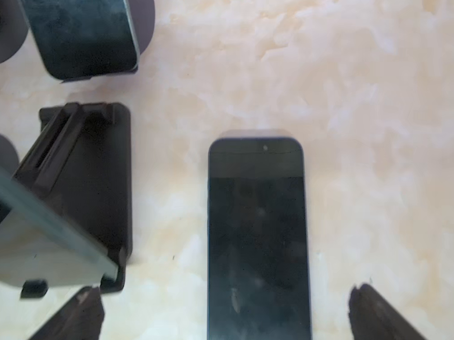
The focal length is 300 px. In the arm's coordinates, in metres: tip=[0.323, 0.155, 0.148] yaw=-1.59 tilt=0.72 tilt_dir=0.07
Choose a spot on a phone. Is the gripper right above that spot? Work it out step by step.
Phone: pixel (256, 257)
Where the gripper would land: (234, 252)
Offset right in the image: about 0.015 m
Offset up in the image: about -0.004 m
Image right, in the arm's axes = (cos(yaw), sin(yaw)) = (cos(-1.59), sin(-1.59)) = (-0.019, -1.000)
Image up, in the arm's axes = (-sin(yaw), cos(yaw)) = (1.000, -0.019)
Move = offset right * image right + offset up * image up = 0.015 * (-0.019, -1.000) + (-0.004) * (1.000, -0.019) = (-0.004, -0.015) m
Target = tip + move = (0.323, 0.155) + (-0.004, -0.015) = (0.319, 0.140) m
Distance to move = sqrt((-0.004)^2 + (-0.015)^2) = 0.016 m
Lined up (within 0.02 m)? 0.016 < 0.02, so yes
